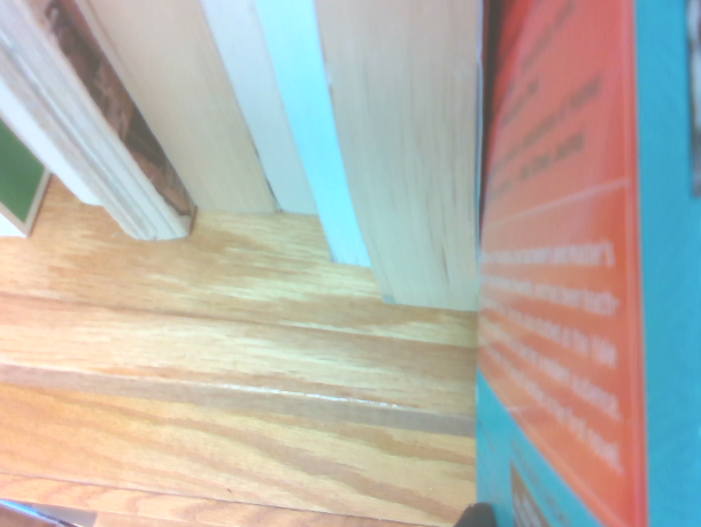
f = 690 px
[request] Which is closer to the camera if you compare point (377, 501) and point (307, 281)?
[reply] point (307, 281)
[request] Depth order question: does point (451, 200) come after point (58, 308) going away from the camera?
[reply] no
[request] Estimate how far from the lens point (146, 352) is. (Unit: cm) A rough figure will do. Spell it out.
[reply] eighteen centimetres
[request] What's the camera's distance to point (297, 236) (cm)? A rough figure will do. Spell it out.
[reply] twenty centimetres
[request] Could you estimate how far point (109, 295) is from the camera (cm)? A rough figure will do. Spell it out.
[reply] nineteen centimetres
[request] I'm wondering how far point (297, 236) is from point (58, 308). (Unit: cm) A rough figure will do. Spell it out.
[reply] seven centimetres
